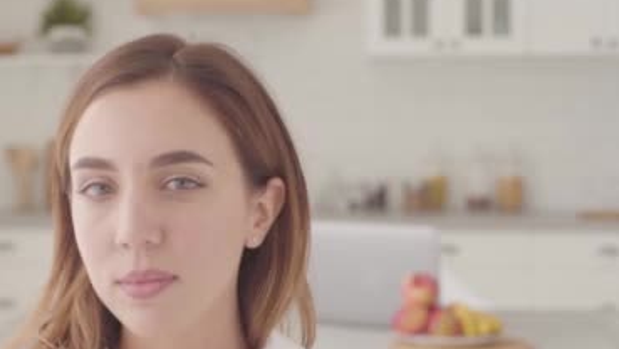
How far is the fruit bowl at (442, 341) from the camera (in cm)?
289.3
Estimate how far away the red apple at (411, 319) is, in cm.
293.5
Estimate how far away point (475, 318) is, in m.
2.887
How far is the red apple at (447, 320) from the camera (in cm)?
290.6
